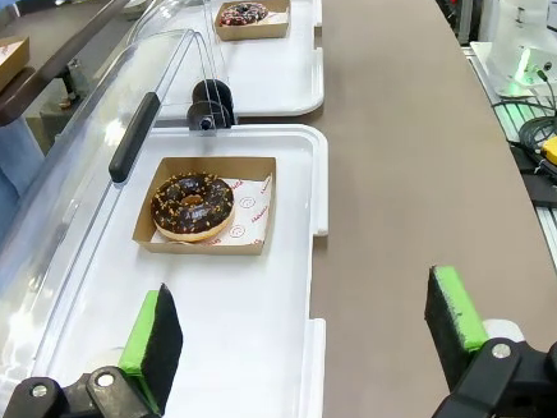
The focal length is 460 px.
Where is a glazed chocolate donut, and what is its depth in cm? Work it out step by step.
Position in the image: (190, 207)
Opposite edges: (151, 207), (231, 207)
Apparent span = 231 - 151 = 80 px
True span: about 8.9 cm
Depth = focal length * true span / apparent span = 460 * 8.9 / 80 = 51.2 cm
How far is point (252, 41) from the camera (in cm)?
83.3
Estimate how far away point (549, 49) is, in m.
0.847
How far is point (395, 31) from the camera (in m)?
0.831
